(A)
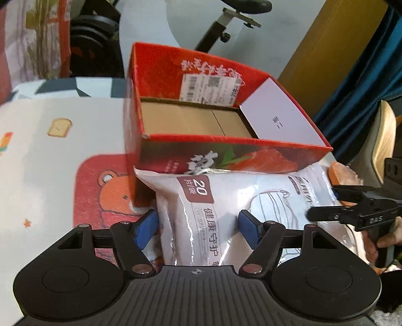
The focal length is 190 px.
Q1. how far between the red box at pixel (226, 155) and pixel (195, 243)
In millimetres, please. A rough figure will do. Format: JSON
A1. {"value_mm": 89}

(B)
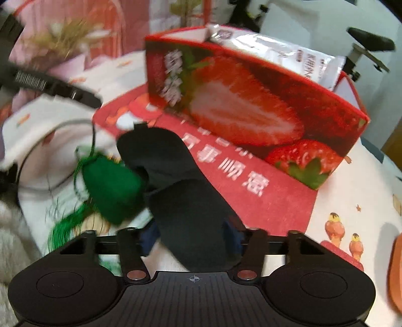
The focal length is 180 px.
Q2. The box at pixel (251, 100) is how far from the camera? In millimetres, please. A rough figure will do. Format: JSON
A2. {"value_mm": 197}

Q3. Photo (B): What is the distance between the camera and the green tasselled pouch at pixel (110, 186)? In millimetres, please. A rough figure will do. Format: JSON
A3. {"value_mm": 158}

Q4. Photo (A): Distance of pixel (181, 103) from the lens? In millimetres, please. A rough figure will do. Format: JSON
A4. {"value_mm": 375}

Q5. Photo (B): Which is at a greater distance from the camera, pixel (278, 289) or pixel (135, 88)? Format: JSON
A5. {"value": "pixel (135, 88)"}

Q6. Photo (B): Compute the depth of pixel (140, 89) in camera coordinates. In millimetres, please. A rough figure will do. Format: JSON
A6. {"value_mm": 354}

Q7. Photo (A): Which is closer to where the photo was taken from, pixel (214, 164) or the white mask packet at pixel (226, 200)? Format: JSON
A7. {"value": "white mask packet at pixel (226, 200)"}

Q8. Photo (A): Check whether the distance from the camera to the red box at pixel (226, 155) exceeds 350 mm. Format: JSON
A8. {"value": false}

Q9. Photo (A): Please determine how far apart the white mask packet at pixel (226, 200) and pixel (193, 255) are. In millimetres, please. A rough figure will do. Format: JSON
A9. {"value_mm": 53}

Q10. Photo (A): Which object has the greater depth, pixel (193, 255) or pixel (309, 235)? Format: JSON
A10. {"value": "pixel (193, 255)"}

